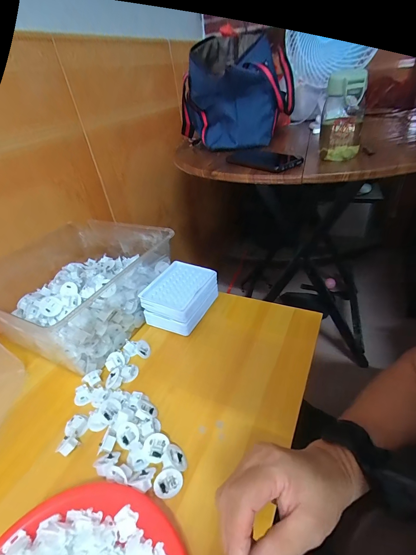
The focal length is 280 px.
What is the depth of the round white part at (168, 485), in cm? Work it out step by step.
Edges: (168, 467), (168, 499)
Actual size ≈ 3.6 cm
Apparent size = 499 - 467 = 32 px
Depth = focal length × actual size / apparent size = 280 × 3.6 / 32 = 31.5 cm
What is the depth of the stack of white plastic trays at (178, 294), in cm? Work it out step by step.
Edges: (199, 266), (155, 327)
Actual size ≈ 14.9 cm
Apparent size = √((199 - 155)² + (327 - 266)²) = 75 px
Depth = focal length × actual size / apparent size = 280 × 14.9 / 75 = 55.6 cm
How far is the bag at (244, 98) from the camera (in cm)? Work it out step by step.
Edges: (243, 32), (242, 149)
Actual size ≈ 27.0 cm
Apparent size = √((243 - 242)² + (149 - 32)²) = 117 px
Depth = focal length × actual size / apparent size = 280 × 27.0 / 117 = 64.6 cm
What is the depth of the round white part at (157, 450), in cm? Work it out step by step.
Edges: (163, 434), (150, 462)
Actual size ≈ 4.0 cm
Apparent size = √((163 - 150)² + (462 - 434)²) = 31 px
Depth = focal length × actual size / apparent size = 280 × 4.0 / 31 = 36.1 cm
